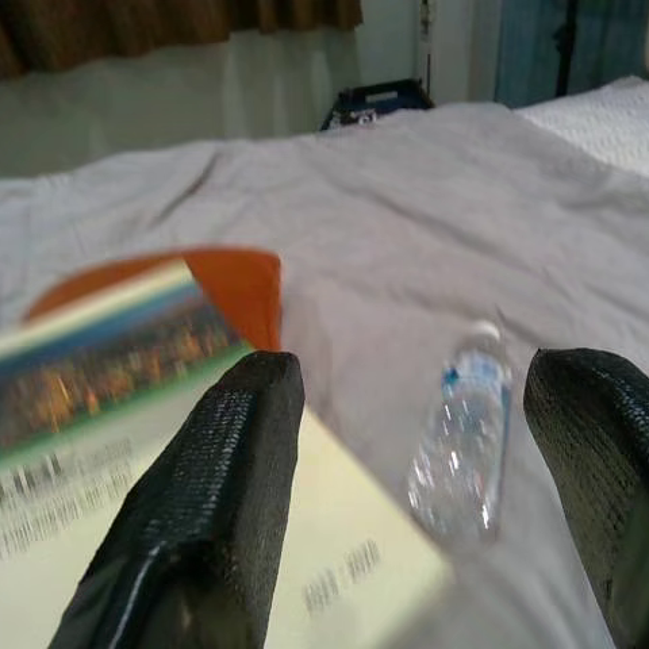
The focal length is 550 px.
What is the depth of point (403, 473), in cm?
39.8
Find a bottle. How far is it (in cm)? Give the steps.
Pixel: (454, 473)
Endpoints: (428, 430), (505, 439)
Size in the image = √((505 − 428)² + (439 − 430)²) = 78 px
Physical size ≈ 5.8 cm
Depth = focal length × physical size ÷ size in the image = 550 × 5.8 ÷ 78 = 40.9 cm
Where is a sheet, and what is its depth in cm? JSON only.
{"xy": [410, 226], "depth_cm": 71.6}
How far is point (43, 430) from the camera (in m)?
0.29
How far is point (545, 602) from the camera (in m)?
0.32
